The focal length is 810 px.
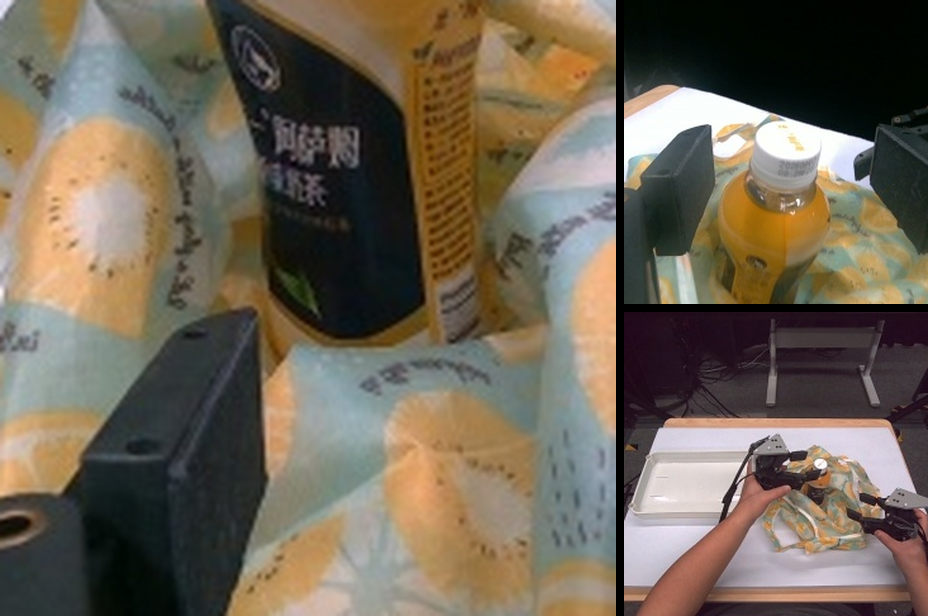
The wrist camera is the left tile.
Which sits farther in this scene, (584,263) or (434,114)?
(434,114)

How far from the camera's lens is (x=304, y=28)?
148mm

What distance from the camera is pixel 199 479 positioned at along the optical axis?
77 millimetres

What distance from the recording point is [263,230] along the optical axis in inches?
7.77

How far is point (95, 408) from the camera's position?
0.438 ft

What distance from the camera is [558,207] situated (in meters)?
0.127

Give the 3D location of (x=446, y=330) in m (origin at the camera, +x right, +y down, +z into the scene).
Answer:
(0.034, 0.006, 0.198)

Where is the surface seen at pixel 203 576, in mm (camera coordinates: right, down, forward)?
(-10, 25, 77)

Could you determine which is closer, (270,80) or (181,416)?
(181,416)

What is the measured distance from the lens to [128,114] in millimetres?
168

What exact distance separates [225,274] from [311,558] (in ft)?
0.280

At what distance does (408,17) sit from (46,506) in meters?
0.111

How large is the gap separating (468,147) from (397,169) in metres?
0.021

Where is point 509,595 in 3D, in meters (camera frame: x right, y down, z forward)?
(0.035, 0.049, 0.136)

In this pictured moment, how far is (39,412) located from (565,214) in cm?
8.4

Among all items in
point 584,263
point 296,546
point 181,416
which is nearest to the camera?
point 181,416

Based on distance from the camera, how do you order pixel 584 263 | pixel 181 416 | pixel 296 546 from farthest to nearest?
pixel 296 546
pixel 584 263
pixel 181 416

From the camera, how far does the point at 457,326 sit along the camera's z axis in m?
0.199

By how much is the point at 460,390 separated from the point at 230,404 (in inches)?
3.20

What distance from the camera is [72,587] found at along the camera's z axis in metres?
0.060

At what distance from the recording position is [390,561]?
0.133 meters

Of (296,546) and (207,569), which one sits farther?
(296,546)

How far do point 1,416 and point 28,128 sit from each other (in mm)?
138
